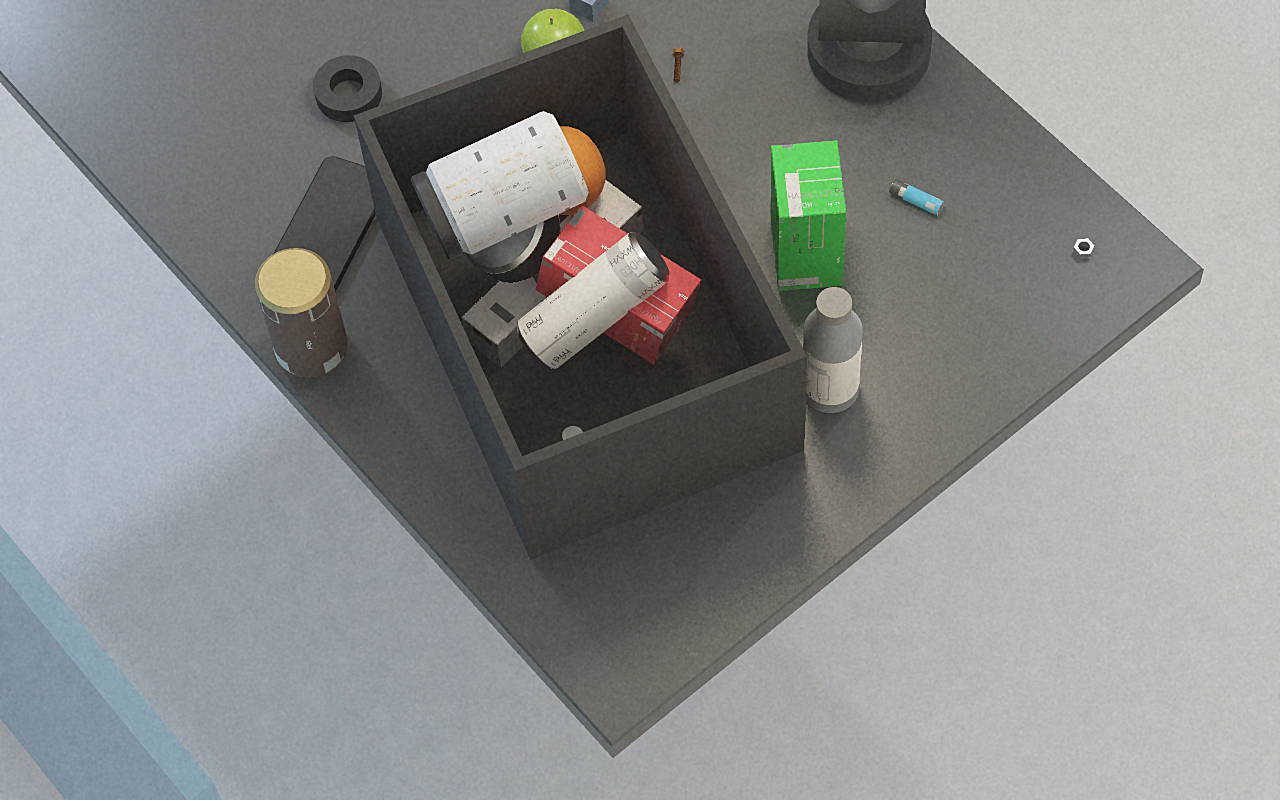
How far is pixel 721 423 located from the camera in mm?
2391

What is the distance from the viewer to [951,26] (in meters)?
3.621

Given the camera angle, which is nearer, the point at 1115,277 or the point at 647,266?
the point at 647,266

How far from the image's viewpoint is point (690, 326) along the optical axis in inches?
100.86

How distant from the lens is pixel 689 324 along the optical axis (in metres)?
2.563

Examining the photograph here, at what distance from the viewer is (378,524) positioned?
3317 mm

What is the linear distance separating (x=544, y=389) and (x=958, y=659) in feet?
2.823

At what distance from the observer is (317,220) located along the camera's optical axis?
262.4cm

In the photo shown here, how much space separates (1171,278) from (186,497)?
129.3 cm

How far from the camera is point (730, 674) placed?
3211mm

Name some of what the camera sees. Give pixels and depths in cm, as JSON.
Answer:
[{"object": "bottle", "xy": [832, 352], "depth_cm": 242.4}, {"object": "box", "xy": [807, 215], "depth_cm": 246.9}]

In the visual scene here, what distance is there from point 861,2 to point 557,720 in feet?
3.270

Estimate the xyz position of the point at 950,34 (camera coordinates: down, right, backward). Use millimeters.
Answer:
(-464, 394, -3615)

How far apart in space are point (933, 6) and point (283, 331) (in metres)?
1.414

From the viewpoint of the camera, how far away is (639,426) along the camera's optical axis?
2.335 m

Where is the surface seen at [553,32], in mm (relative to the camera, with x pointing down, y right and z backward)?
(-343, -81, -2657)

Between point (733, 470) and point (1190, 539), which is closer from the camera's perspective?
point (733, 470)
